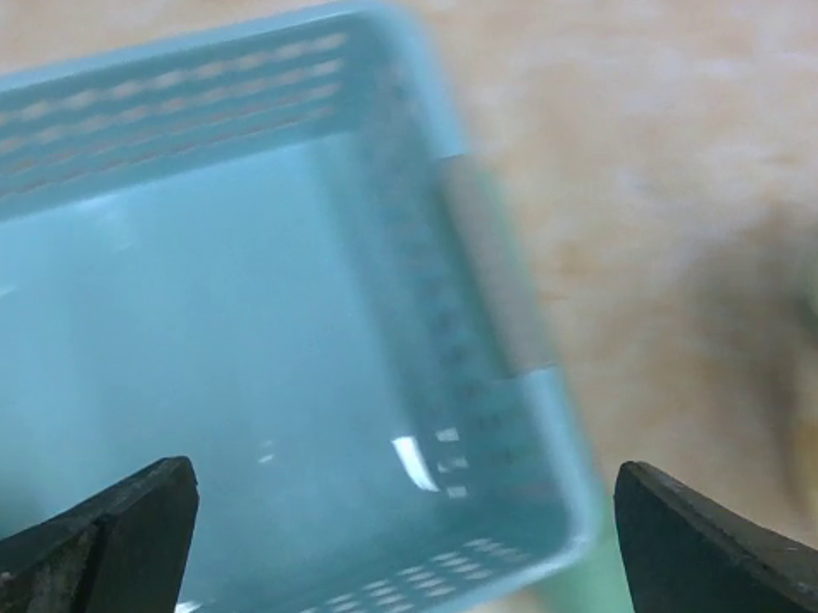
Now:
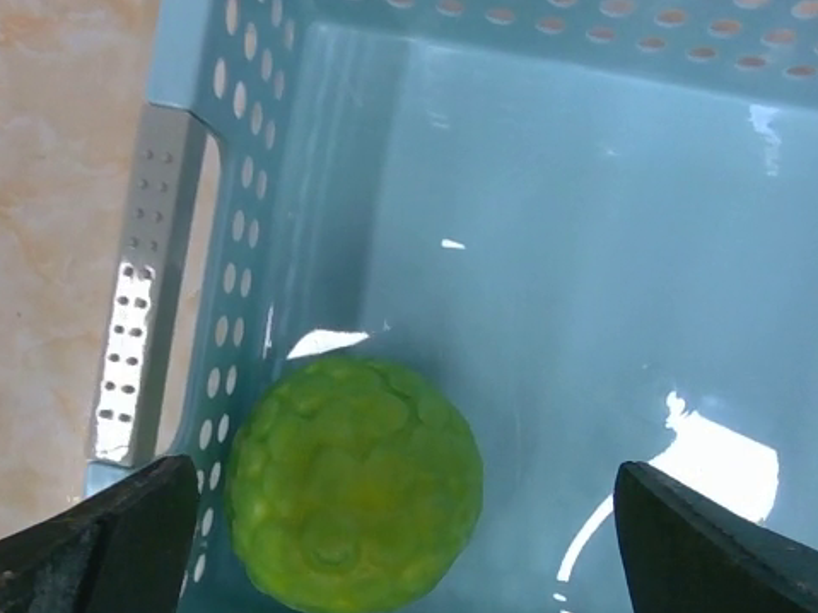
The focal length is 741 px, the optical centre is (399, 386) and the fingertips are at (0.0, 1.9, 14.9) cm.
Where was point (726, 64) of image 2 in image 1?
[56, 184]
